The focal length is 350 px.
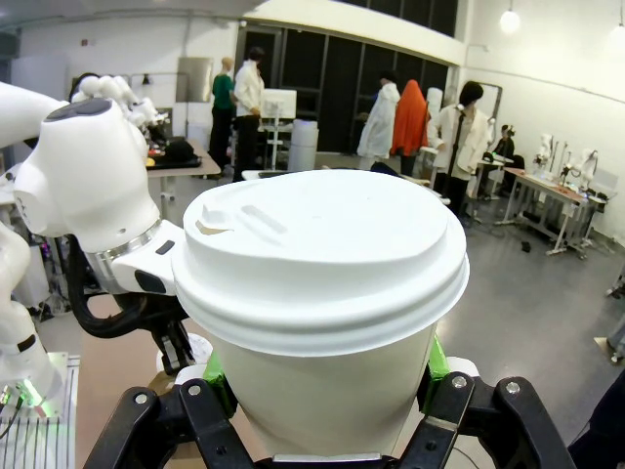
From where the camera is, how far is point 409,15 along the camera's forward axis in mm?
6352

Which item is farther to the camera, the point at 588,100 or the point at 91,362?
the point at 588,100

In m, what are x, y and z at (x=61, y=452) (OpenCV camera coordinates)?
(-0.558, 0.469, 0.549)

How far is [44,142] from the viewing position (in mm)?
240

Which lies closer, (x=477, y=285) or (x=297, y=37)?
(x=477, y=285)

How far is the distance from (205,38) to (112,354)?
6270 millimetres

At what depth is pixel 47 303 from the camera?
6.484 feet

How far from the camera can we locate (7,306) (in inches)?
21.31

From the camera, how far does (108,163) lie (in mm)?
260

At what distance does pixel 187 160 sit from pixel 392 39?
6366 mm

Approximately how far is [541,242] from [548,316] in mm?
2043

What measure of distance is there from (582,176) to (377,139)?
3.00 m

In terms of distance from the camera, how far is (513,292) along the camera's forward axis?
295.9cm

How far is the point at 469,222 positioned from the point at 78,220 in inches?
192.39

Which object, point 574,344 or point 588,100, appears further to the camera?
point 588,100

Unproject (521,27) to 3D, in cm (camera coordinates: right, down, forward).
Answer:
(399.4, -407.3, 506.6)

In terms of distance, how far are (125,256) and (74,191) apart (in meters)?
0.07

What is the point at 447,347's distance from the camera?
223.4cm

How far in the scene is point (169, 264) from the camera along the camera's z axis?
0.29 m

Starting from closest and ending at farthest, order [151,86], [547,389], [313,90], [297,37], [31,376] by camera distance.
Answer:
[31,376] → [547,389] → [151,86] → [297,37] → [313,90]

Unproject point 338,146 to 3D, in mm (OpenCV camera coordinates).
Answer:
(559, -2031, 7370)

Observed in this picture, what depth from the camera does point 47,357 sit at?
2.261ft

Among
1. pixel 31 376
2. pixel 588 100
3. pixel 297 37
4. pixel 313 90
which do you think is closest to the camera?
pixel 31 376
